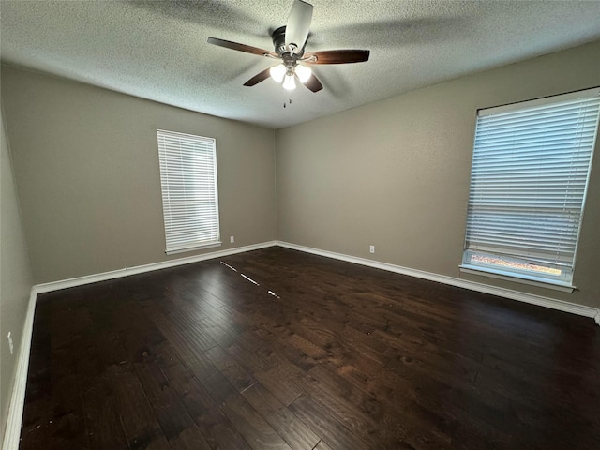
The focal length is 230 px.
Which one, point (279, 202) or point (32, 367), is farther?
point (279, 202)

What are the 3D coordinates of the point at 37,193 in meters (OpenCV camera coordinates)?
(-3.03, -0.36, 2.67)

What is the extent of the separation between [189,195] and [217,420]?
3.45 metres

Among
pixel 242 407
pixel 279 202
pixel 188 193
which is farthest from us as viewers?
pixel 279 202

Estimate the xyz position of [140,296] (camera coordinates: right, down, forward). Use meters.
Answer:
(-1.86, 0.83, 2.69)

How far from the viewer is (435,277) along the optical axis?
10.3ft

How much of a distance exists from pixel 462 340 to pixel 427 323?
0.29 m

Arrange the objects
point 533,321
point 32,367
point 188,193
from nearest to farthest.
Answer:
point 32,367 < point 533,321 < point 188,193

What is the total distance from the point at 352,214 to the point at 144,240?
3291 millimetres

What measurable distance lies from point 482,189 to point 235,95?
336cm

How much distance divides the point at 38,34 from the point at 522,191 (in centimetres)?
479

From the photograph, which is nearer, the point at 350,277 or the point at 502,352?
the point at 502,352

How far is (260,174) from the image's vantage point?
16.0 ft

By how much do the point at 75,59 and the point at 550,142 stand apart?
485 centimetres

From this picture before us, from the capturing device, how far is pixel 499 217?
2.68 meters

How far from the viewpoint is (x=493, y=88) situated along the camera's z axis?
256 cm

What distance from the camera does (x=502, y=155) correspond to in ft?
8.54

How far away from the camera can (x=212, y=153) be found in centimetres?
419

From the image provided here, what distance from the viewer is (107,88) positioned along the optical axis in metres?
2.98

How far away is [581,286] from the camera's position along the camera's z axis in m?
2.25

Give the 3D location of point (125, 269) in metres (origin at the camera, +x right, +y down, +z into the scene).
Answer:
(-2.51, 0.64, 3.32)

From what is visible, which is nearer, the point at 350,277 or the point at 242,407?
the point at 242,407

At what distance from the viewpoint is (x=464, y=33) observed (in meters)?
1.97
